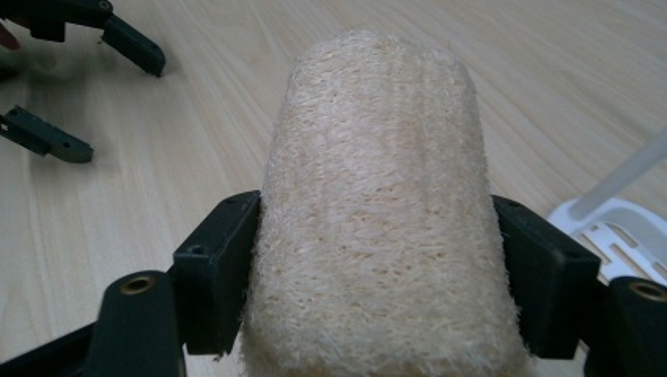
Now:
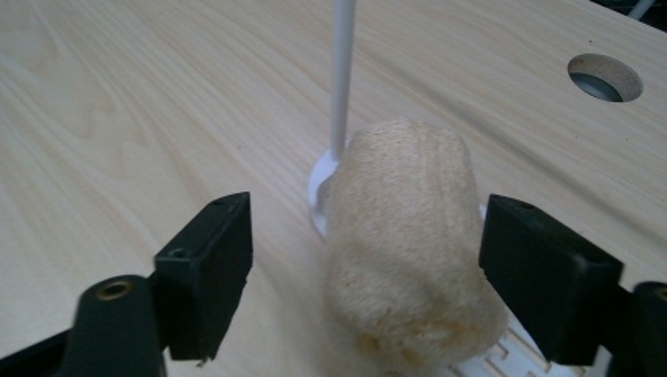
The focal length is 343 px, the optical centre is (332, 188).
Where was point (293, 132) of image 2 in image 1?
[506, 172]
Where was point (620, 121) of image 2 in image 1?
out of view
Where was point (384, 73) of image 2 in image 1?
[611, 122]
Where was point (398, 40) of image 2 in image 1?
[627, 85]
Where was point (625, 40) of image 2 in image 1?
out of view
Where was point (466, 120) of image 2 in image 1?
out of view
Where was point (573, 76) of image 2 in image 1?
out of view
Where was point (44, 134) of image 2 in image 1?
[257, 126]
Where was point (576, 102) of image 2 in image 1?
out of view
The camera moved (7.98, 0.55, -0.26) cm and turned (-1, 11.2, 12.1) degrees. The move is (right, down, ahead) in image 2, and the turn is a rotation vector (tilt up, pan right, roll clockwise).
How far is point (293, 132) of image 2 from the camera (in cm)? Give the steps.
Match in image 1: (506, 172)
Lens distortion: small
With the camera's turn undone = (506, 172) rotated by (1, -11.2, -12.1) degrees = (422, 141)
Parallax in x = 422 - 293 = 129 px
Pixels from centre = 422 - 332 = 90 px
Depth = (focal length * move right - pixels from centre * move ahead) / parallax = (343 * 7.98 - 90 * (-0.26)) / 129 = (2737.14 - (-23.4)) / 129 = 2760.54 / 129 = 21.4 cm
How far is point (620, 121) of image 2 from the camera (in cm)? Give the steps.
Match in image 1: out of view, so can't triangulate
Depth by eye ~ 22.0 cm
